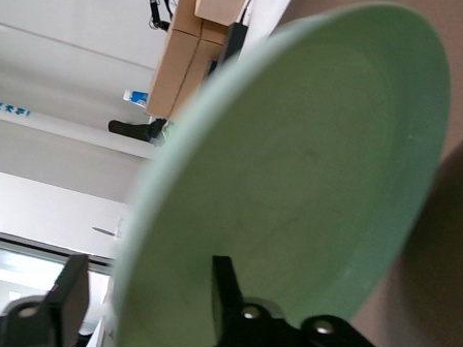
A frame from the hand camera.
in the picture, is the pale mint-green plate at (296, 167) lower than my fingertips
No.
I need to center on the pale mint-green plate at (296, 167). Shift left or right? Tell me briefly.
Right, judging by the image.
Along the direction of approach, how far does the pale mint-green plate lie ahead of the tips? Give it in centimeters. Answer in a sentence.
I'd say 1.2 centimetres.
